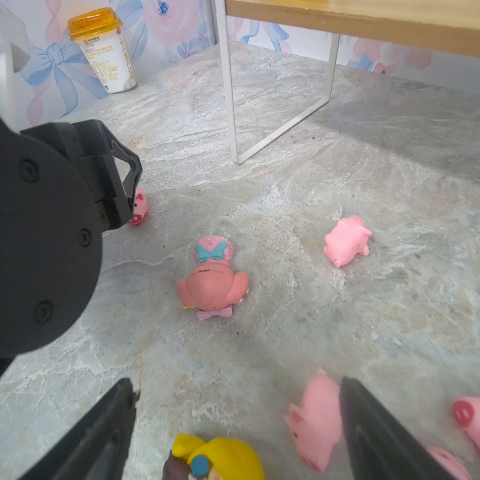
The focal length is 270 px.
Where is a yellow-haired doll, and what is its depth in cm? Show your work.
Position in the image: (221, 457)
Opposite edges: (174, 456), (257, 456)
Size in pixels = 257 − 174 = 83 px
Real size ≈ 4.6 cm
Distance from the camera = focal length × real size / size in pixels = 270 × 4.6 / 83 = 15.0 cm
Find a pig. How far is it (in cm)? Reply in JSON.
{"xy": [315, 415], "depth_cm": 15.5}
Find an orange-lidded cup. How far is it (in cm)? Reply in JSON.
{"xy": [103, 50], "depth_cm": 48.2}
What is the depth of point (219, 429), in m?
0.180
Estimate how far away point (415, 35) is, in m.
0.153
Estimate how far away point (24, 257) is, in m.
0.074
